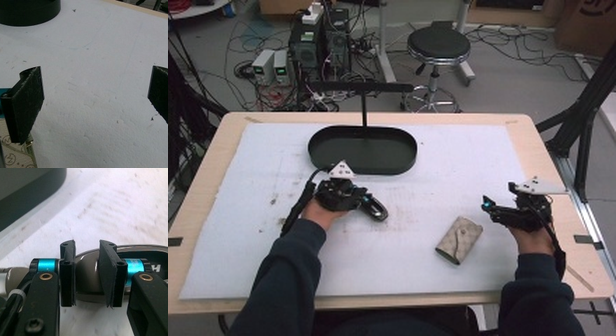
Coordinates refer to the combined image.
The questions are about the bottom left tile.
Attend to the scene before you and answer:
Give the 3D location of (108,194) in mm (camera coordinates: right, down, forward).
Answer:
(29, -68, 184)

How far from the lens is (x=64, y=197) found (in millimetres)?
172

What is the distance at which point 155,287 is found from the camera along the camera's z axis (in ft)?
0.223

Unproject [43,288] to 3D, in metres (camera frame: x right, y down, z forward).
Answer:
(-0.017, 0.016, 0.063)

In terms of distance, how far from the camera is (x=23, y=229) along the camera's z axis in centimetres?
14.2

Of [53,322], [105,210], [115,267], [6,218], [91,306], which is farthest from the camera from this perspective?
[105,210]

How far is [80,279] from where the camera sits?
100 mm

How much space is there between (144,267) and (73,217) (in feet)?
0.307

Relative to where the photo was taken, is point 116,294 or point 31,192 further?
point 31,192

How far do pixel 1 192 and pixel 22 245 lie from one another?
0.260ft

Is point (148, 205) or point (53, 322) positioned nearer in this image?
point (53, 322)

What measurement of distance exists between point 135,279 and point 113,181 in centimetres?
16.4

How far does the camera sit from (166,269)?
11.5 centimetres

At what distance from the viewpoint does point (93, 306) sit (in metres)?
0.106

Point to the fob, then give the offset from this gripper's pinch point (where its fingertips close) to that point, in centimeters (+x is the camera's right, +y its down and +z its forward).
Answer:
(90, 273), offset (0.2, 0.7, -1.0)

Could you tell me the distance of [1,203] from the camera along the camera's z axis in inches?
4.71

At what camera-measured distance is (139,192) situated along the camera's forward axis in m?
0.194
